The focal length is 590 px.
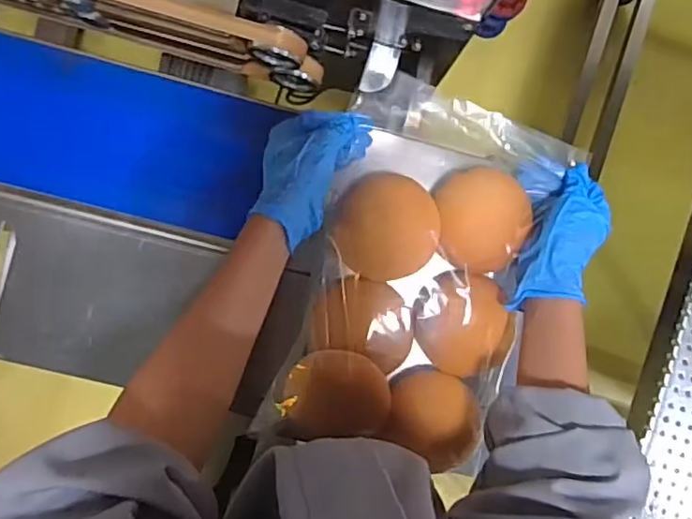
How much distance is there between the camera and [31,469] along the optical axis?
0.312 meters

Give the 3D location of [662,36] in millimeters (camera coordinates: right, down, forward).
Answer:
(641, -452, 1175)

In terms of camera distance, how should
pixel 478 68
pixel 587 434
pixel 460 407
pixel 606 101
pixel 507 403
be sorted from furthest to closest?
pixel 478 68 > pixel 606 101 > pixel 460 407 > pixel 507 403 > pixel 587 434

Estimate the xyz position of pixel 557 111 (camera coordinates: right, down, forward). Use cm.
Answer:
(53.5, -37.5, 147.9)

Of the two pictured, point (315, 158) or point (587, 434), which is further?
point (315, 158)

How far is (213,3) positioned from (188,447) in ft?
1.151

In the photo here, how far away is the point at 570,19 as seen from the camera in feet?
4.587

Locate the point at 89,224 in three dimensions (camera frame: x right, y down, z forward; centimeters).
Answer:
(-23.9, -3.3, 56.8)

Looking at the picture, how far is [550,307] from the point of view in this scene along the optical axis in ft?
1.623

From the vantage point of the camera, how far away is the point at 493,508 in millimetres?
415

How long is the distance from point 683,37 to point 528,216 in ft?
2.847

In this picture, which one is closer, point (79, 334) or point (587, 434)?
point (587, 434)

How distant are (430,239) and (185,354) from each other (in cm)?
24.0

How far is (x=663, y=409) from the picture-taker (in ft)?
1.783

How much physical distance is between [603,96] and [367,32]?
90.2 centimetres

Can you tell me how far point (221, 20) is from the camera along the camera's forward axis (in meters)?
0.498

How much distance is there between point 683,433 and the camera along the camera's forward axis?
0.544 metres

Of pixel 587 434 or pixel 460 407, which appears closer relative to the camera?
pixel 587 434

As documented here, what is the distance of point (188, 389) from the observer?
1.264ft

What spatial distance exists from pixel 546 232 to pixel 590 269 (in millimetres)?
829

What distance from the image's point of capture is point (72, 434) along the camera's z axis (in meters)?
0.325

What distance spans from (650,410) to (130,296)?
502 mm

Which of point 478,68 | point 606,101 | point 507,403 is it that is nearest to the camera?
point 507,403
